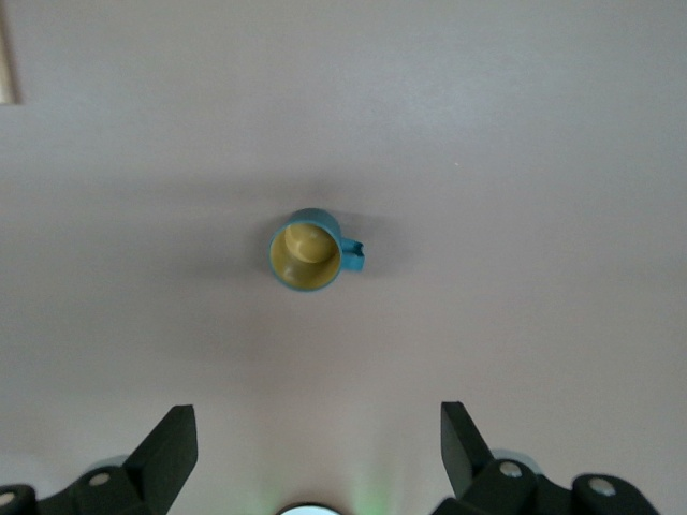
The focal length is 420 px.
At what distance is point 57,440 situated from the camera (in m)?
0.65

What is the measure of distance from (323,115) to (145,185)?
247 millimetres

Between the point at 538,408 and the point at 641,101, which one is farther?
the point at 538,408

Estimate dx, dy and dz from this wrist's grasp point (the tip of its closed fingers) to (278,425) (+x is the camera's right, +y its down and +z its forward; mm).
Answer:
(-92, 192, 463)

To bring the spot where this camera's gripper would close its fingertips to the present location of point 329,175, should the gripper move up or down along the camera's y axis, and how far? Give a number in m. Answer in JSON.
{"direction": "up", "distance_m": 0.165}

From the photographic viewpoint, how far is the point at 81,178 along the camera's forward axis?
21.03 inches

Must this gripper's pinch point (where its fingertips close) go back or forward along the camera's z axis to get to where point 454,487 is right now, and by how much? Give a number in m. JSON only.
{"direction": "back", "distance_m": 0.031}

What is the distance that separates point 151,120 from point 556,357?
0.62 meters

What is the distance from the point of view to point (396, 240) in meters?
0.54

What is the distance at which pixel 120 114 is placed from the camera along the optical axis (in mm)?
511

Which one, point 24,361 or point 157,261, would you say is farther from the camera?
point 24,361

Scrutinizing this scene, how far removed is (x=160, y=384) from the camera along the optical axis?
0.61m

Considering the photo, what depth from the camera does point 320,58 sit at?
48.7 centimetres

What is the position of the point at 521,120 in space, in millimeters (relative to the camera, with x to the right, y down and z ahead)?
(211, -167, 498)

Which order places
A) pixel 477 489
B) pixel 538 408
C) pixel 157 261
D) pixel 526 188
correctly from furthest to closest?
pixel 538 408 → pixel 157 261 → pixel 526 188 → pixel 477 489

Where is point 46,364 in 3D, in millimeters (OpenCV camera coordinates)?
(-446, 156, 612)

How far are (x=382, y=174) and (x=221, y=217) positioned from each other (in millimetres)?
216

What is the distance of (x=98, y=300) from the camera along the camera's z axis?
1.906 feet

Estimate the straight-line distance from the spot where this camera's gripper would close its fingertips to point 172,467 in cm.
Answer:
5.6

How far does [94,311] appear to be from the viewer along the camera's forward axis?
0.59m

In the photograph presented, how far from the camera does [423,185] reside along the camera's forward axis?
20.58 inches

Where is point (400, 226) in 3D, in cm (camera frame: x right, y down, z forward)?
(7.1, -4.2, 53.9)

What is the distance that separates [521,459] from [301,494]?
1.144 ft

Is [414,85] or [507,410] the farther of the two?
[507,410]

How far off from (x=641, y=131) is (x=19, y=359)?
90.1cm

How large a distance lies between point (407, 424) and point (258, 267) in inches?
12.65

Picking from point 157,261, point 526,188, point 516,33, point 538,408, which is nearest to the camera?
point 516,33
